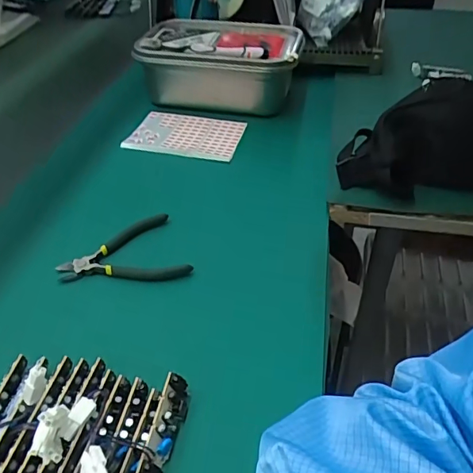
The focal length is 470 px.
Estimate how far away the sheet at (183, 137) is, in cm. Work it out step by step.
Opposite edges: (120, 147), (247, 123)
Actual size ≈ 18.3 cm
Size in the image = √((247 − 120)² + (147 − 123)²) = 129 px
Depth = focal length × actual size / size in the image = 470 × 18.3 / 129 = 66.7 cm
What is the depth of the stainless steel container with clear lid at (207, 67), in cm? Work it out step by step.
Opposite edges: (131, 52), (295, 67)
Actual size ≈ 25.1 cm
Size in the image = √((295 − 131)² + (67 − 52)²) = 165 px
Depth = focal length × actual size / size in the image = 470 × 25.1 / 165 = 71.5 cm
